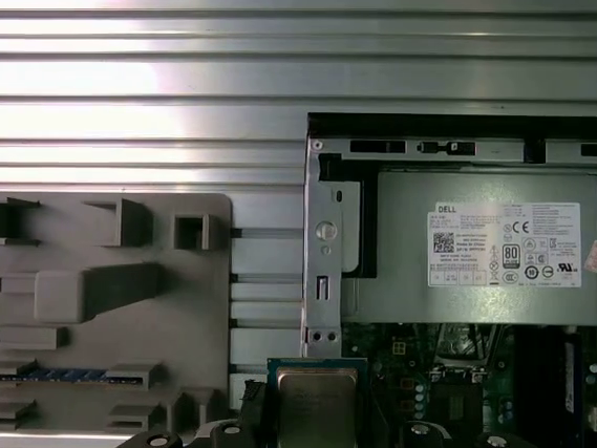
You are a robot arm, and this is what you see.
Prompt: nearer the camera? the cpu seen at x=318, y=408 or point x=321, y=183
Response: The cpu seen at x=318, y=408

Prompt: nearer the camera? point x=239, y=406 or point x=414, y=257
Response: Point x=414, y=257

Prompt: How far back from the lens is point x=122, y=179? Roughly is fine. Say it as you would aloud.
Response: Fifteen inches

Prompt: what is distance of point x=45, y=388 to the camera
Roughly is fine. Say it as you would aloud.
Response: Fourteen inches

